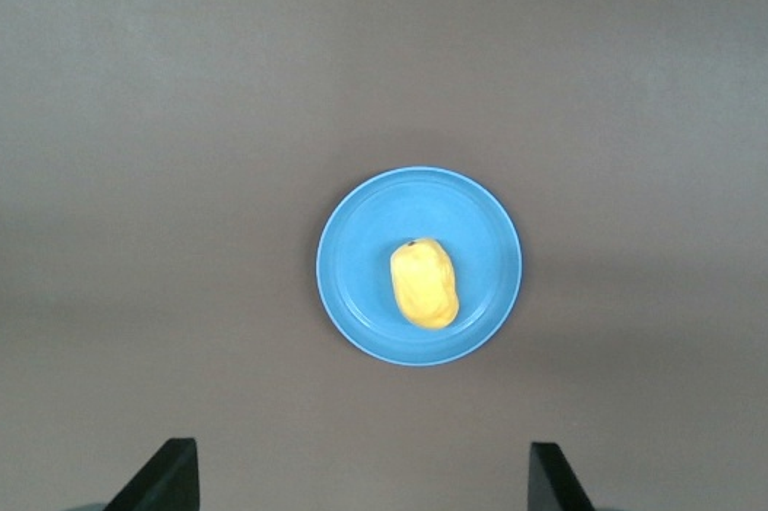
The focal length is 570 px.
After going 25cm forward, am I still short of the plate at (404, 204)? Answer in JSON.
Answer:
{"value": true}
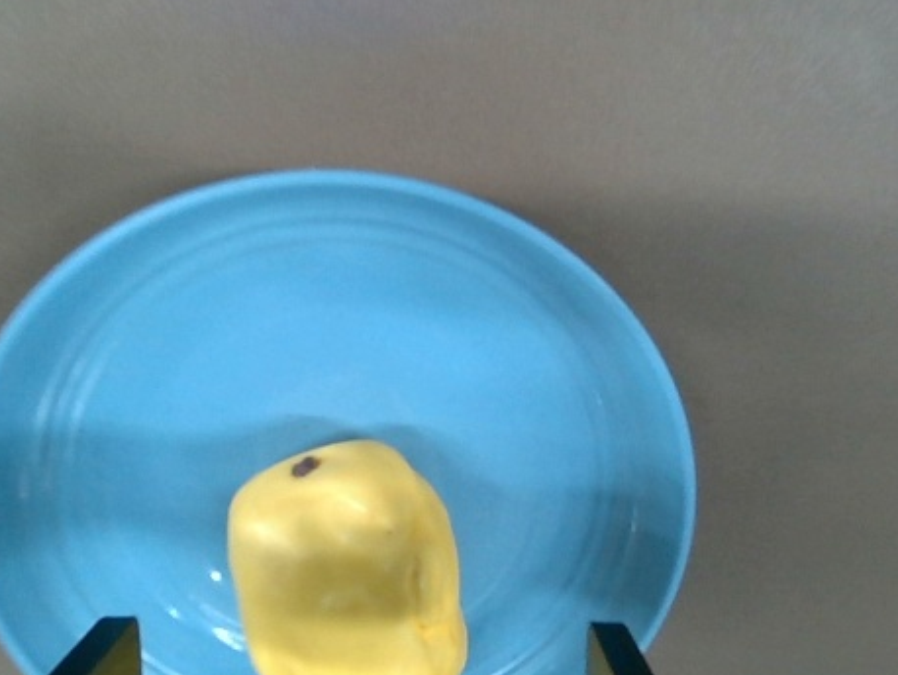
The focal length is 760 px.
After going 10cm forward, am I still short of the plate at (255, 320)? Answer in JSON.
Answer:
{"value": false}
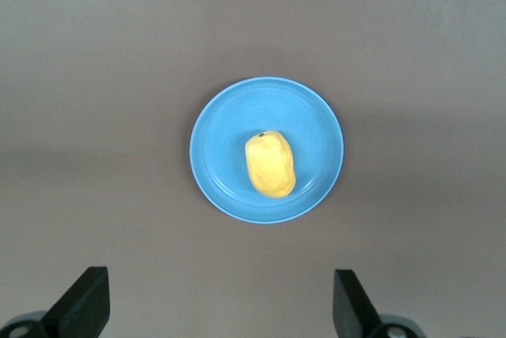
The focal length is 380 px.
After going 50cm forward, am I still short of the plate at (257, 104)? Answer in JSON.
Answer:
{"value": false}
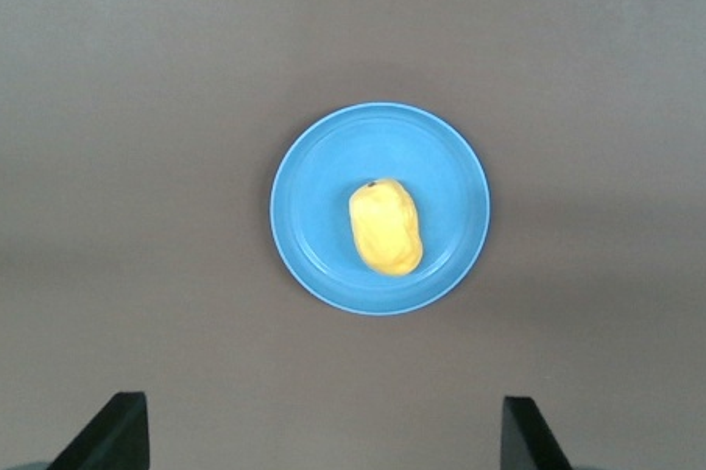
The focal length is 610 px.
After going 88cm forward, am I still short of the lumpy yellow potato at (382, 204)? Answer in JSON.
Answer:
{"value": false}
